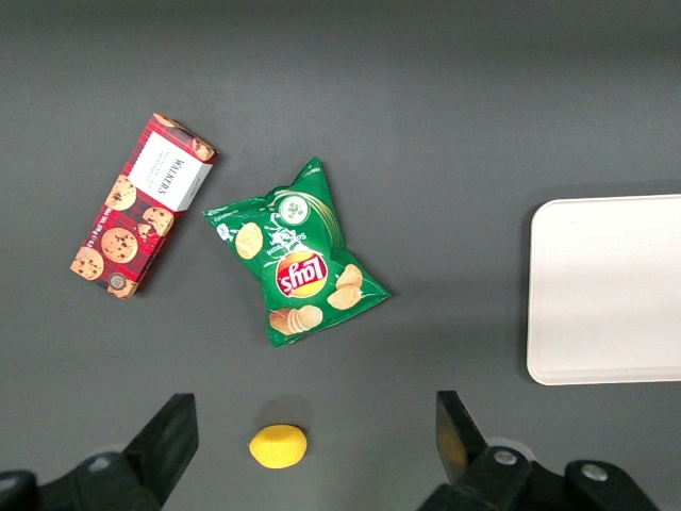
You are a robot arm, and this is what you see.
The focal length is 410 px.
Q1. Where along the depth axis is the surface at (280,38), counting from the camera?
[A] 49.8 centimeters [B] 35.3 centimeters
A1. [A] 49.8 centimeters

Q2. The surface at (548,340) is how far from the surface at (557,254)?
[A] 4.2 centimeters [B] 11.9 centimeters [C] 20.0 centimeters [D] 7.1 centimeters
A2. [B] 11.9 centimeters

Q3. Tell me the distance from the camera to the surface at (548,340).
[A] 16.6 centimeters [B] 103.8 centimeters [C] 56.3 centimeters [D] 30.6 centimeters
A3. [C] 56.3 centimeters

